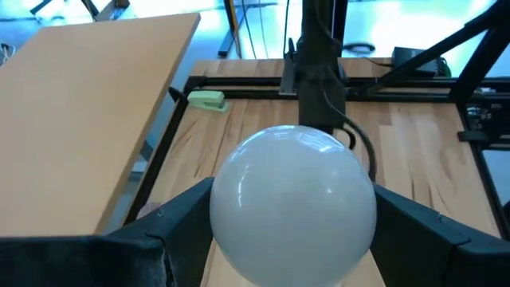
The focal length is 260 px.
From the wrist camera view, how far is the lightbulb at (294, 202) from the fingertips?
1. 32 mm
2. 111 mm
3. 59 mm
1
